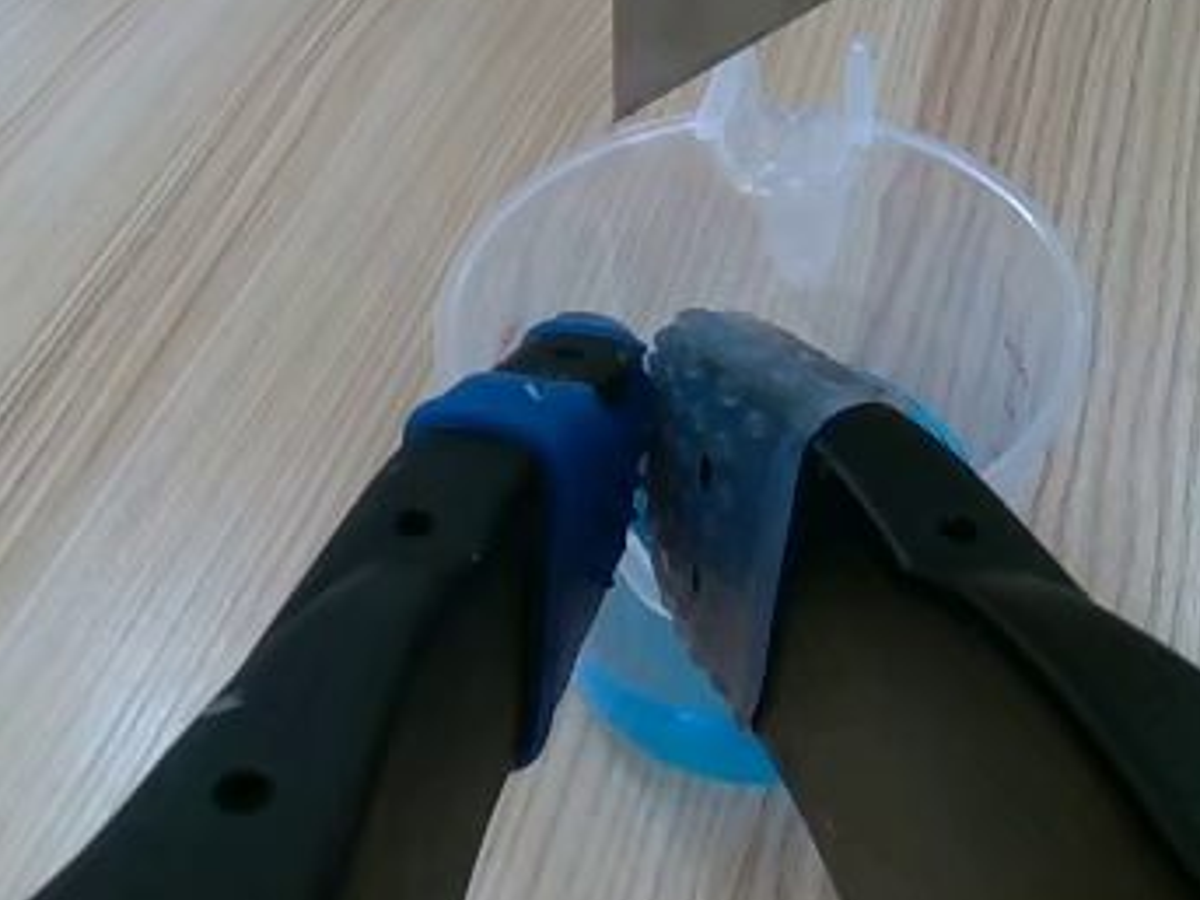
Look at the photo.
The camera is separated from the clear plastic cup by 23.2 cm.
